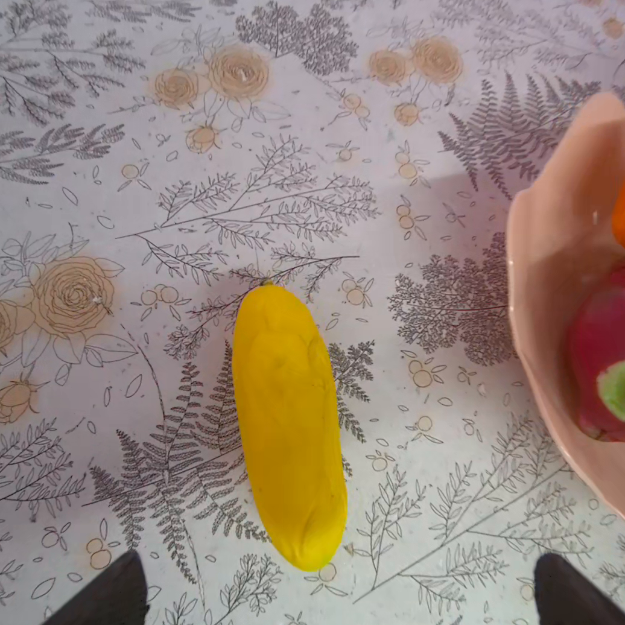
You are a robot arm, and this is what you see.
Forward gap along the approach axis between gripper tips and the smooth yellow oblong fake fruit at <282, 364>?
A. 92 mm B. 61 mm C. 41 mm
A
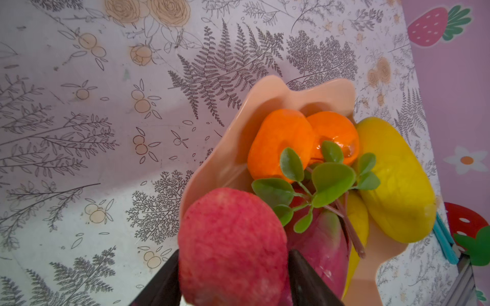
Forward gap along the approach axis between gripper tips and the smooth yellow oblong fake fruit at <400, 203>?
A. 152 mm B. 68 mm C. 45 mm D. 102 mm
B
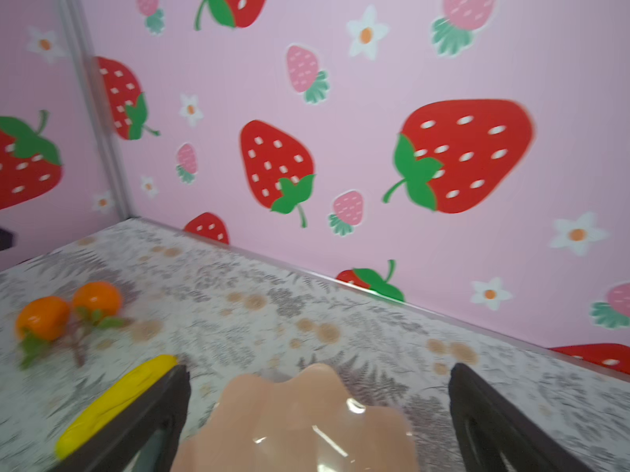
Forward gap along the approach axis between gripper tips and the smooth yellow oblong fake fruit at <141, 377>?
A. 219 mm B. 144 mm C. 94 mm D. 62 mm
B
